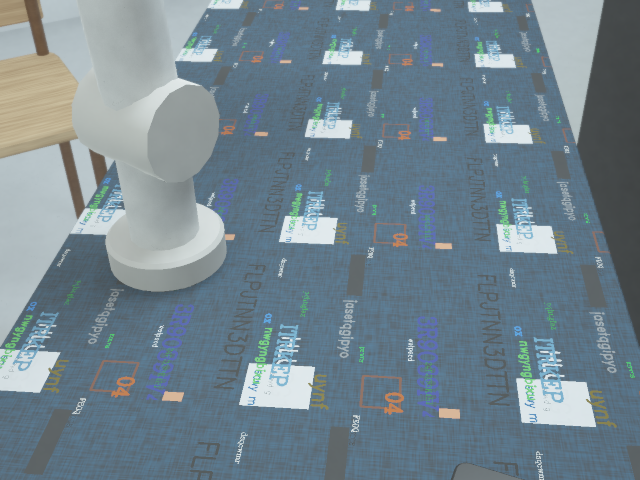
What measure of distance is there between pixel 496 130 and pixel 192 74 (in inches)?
18.24

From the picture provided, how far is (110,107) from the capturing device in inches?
27.86

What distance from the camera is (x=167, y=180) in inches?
28.49

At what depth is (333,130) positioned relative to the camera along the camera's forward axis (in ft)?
3.47

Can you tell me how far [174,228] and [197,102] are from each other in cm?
13.1

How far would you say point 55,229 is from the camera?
6.888 feet

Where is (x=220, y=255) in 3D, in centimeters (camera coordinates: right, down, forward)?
(-10.0, 1.6, 81.4)

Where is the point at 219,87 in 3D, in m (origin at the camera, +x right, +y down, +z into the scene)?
(-0.146, -0.221, 1.171)

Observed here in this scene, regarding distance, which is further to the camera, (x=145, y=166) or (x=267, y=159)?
(x=267, y=159)

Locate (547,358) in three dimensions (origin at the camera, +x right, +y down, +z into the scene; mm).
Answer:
(200, 104, 707)

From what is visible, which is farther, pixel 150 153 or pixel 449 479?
pixel 150 153

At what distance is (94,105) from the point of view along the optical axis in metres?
0.72

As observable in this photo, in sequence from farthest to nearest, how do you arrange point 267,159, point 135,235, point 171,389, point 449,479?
point 267,159 → point 135,235 → point 171,389 → point 449,479

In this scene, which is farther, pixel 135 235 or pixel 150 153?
pixel 135 235

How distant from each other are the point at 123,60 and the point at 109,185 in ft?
1.02

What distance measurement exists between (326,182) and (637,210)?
32.30 inches

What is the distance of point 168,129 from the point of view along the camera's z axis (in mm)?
703

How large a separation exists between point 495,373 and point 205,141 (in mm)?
334

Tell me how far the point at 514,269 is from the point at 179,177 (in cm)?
34.3

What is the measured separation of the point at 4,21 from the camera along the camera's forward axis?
1.79 metres

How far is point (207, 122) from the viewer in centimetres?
74.1

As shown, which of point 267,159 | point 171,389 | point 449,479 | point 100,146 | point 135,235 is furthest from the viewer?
point 267,159

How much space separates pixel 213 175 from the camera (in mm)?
971
